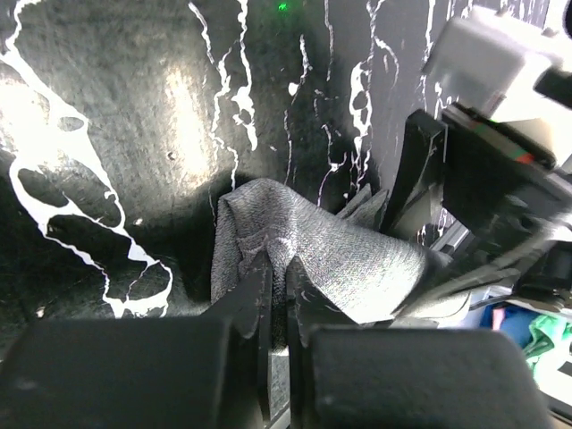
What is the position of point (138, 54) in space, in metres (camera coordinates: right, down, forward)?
(-0.046, -0.051, 0.108)

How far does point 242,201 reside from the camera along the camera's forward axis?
14.8 cm

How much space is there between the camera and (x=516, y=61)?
0.114 metres

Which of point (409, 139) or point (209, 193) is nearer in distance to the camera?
point (209, 193)

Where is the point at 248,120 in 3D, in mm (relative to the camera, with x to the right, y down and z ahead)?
(-16, -41, 147)

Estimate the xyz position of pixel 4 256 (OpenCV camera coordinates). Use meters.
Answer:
(-0.078, 0.011, 0.094)

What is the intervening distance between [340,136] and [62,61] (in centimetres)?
14.2

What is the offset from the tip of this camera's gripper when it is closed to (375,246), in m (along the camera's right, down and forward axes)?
(0.050, -0.004, 0.041)

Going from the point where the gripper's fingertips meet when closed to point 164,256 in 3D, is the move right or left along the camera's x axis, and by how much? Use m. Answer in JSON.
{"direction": "left", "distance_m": 0.045}

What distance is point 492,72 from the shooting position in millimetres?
122

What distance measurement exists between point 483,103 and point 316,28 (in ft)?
0.274

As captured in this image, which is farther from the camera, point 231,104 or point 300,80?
point 300,80

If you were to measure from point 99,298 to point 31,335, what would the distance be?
9.5cm

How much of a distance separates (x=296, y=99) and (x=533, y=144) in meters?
0.113

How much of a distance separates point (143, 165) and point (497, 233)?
0.544 feet

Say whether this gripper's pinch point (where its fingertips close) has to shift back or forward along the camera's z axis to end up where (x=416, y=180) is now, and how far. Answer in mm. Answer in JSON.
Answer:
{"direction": "forward", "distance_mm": 53}

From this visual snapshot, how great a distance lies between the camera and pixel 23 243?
9.7cm

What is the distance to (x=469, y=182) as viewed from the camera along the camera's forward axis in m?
0.196

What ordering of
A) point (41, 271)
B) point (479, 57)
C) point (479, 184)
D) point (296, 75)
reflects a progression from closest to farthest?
point (41, 271), point (479, 57), point (296, 75), point (479, 184)

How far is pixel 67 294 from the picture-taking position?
0.109m

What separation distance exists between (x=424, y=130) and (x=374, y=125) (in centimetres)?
4.9

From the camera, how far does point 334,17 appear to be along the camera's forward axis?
17.2cm

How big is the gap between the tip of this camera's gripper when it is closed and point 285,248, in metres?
0.012

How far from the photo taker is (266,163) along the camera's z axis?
0.532 feet

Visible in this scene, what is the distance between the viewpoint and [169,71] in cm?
11.6

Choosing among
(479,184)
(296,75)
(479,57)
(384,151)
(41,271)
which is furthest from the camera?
(384,151)

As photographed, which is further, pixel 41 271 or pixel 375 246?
pixel 375 246
